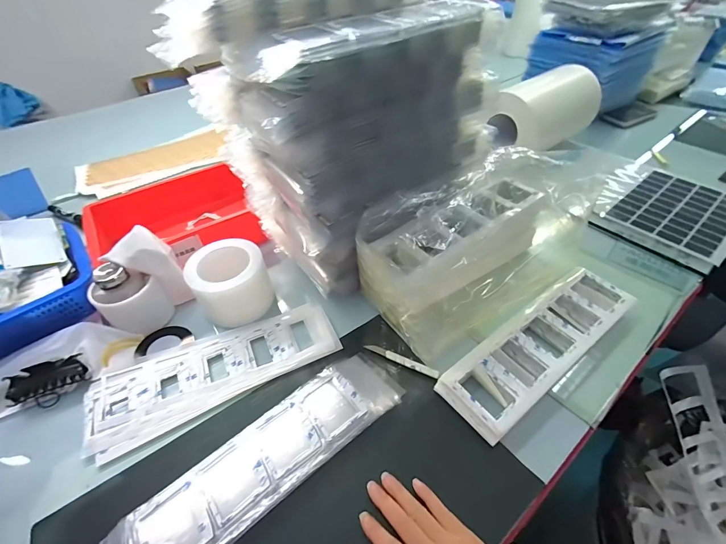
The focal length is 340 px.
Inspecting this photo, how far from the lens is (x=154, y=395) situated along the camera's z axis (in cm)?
45.0

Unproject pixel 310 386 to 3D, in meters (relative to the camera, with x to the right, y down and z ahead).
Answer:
(-0.067, 0.147, 0.437)

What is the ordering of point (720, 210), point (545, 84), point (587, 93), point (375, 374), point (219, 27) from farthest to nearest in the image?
point (545, 84) → point (587, 93) → point (720, 210) → point (375, 374) → point (219, 27)

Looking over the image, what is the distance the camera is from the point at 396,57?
39.1 centimetres

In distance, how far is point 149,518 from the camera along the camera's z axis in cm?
34.8

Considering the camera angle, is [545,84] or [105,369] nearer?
[105,369]

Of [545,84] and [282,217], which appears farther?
[545,84]

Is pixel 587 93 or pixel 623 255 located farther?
pixel 587 93

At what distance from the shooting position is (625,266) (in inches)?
23.12

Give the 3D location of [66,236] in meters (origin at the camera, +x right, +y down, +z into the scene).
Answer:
(-0.477, -0.057, 0.551)

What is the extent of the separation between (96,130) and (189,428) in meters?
1.516

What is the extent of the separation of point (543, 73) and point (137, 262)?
1.106 metres

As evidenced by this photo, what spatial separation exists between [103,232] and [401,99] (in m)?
0.588

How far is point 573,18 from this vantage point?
907mm

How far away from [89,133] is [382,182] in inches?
59.73

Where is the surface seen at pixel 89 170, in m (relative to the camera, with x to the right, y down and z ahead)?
(-0.702, -0.259, 0.876)

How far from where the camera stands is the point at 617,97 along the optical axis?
98.7 centimetres

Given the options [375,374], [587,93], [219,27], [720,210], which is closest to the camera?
[219,27]

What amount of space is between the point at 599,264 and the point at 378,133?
0.453 meters

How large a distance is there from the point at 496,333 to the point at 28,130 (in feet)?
5.621

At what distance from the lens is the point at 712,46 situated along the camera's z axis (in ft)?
4.202

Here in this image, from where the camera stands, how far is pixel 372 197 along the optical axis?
1.554 ft

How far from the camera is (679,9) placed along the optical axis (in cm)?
140.2
